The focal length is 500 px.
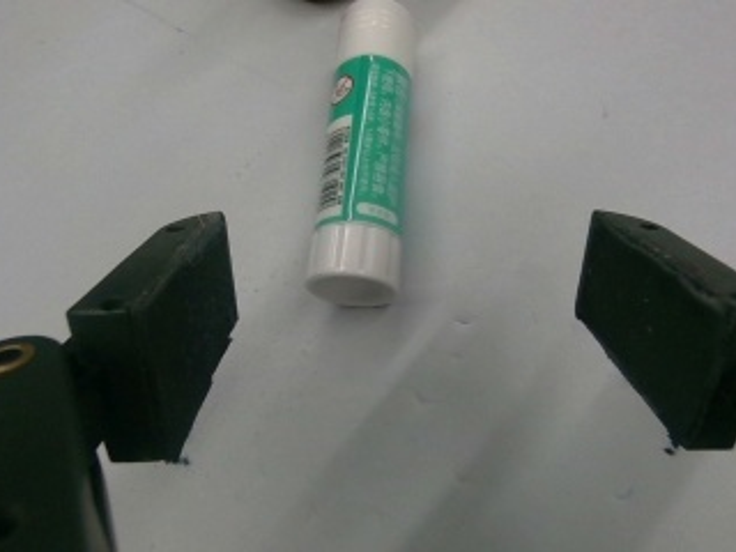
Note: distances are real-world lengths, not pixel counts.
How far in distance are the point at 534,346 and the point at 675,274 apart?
54mm

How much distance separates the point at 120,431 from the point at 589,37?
173mm

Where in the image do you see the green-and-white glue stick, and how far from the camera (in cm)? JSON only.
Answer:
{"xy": [364, 159], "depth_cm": 13.6}

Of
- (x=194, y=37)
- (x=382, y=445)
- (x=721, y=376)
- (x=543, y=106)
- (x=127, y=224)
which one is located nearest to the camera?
(x=721, y=376)

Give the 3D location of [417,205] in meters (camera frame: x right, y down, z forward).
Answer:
(0.015, -0.022, 0.155)

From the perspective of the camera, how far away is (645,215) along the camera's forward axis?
0.443 feet

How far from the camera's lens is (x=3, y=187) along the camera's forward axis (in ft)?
0.68

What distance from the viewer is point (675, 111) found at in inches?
5.69

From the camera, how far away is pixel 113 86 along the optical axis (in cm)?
21.4

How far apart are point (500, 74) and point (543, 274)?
0.07 meters

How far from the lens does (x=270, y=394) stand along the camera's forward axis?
143 millimetres

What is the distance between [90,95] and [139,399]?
0.19 meters

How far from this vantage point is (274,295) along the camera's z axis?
0.508ft

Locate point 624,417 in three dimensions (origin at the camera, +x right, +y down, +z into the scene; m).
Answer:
(0.062, 0.034, 0.118)

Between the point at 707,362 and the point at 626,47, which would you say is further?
the point at 626,47

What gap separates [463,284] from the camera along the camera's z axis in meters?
0.14

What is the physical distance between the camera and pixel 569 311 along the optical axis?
131 mm

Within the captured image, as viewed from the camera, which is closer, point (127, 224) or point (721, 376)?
point (721, 376)
